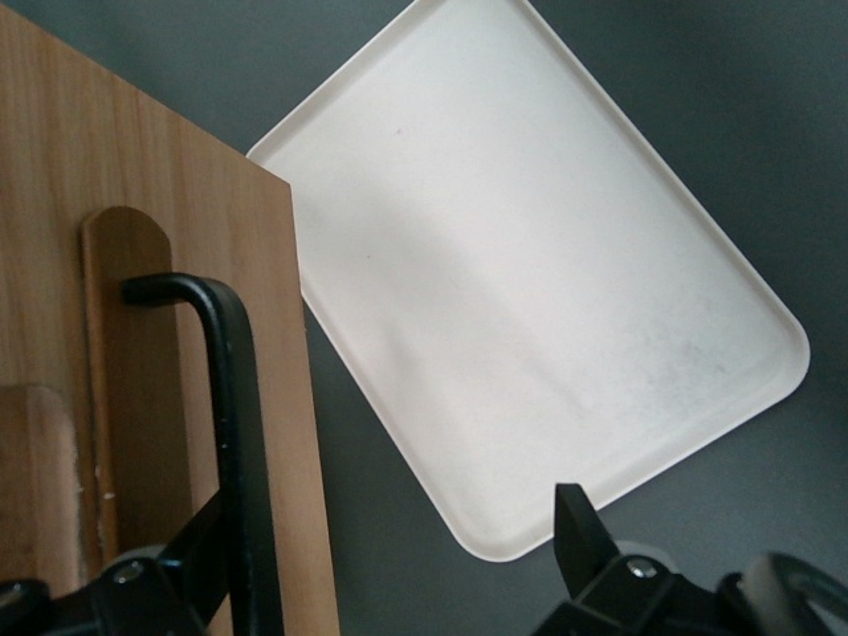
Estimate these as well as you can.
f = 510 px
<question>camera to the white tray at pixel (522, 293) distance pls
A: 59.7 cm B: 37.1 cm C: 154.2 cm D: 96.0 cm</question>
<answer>B</answer>
